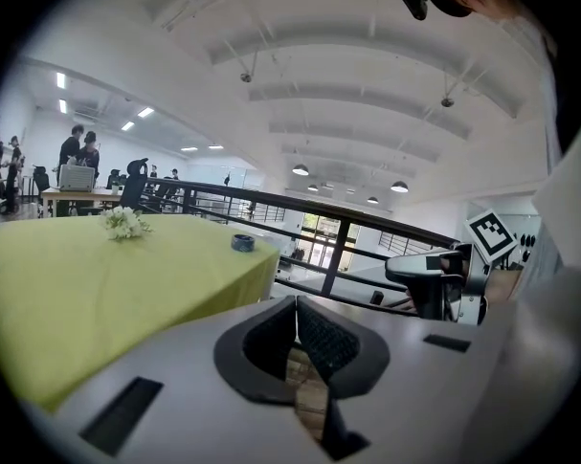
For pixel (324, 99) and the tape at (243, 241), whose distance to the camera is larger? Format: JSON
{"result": "pixel (324, 99)"}
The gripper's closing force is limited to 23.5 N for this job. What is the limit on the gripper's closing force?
The closing force is limited to 23.5 N.
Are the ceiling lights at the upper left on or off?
They are on.
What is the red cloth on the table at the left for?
The cloth is yellow-green, not red.
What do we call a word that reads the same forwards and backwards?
A word that reads the same both ways is called a palindrome.
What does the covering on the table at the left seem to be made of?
It seems to be made of fabric.
